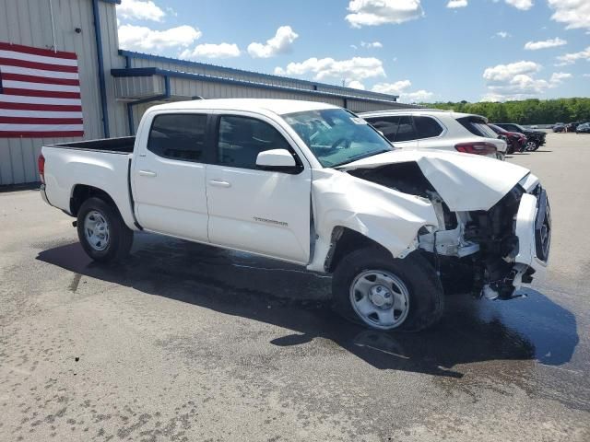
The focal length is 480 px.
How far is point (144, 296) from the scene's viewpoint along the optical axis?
5.06 m

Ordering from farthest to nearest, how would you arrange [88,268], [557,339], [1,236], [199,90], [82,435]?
1. [199,90]
2. [1,236]
3. [88,268]
4. [557,339]
5. [82,435]

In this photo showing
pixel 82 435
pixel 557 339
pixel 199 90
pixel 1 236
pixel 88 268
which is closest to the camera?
pixel 82 435

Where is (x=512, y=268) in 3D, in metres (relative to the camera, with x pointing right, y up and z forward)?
(1.72, -0.38, 3.85)

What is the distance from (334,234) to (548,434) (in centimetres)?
211

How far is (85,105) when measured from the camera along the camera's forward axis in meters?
16.5

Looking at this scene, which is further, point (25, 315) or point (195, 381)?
point (25, 315)

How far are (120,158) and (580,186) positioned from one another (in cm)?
1235

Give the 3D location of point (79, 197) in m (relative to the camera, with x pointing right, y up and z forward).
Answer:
(-2.77, 0.30, 6.23)

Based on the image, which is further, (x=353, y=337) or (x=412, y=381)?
(x=353, y=337)

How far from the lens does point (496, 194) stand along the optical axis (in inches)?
149

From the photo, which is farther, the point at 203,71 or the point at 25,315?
the point at 203,71

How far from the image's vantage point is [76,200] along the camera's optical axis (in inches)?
246

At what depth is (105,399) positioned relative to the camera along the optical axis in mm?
3188

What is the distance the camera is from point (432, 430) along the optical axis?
285cm

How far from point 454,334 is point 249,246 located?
2023mm

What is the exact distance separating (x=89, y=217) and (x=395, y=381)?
14.3 ft

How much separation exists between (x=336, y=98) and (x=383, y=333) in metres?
28.4

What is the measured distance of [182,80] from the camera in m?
18.0

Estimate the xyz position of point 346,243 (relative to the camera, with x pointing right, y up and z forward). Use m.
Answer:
(0.46, -0.20, 4.35)

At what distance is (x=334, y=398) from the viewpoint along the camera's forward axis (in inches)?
125

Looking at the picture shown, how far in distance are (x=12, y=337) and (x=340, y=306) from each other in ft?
9.23

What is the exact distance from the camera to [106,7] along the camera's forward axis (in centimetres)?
1700
